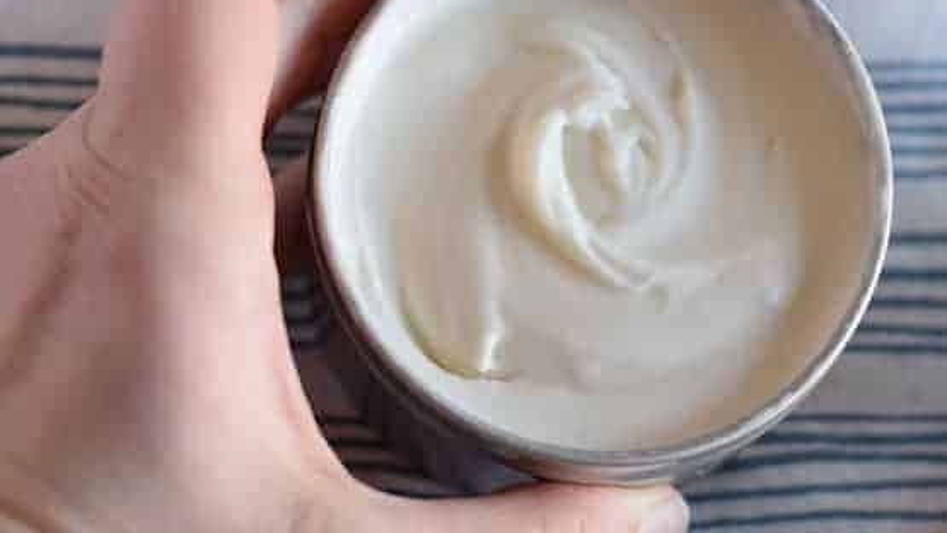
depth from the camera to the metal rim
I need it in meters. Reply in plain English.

0.287 meters from the camera.

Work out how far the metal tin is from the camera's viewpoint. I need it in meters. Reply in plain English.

Looks like 0.288 meters.

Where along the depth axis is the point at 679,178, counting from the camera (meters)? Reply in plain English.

Maybe 0.309 meters.

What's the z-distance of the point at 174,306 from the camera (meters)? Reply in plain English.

About 0.283 meters.

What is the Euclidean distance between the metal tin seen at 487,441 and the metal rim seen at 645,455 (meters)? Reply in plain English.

~0.018 meters

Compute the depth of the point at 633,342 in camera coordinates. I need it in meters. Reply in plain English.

0.299 meters or so.

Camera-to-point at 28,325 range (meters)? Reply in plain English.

I'd estimate 0.289 meters.

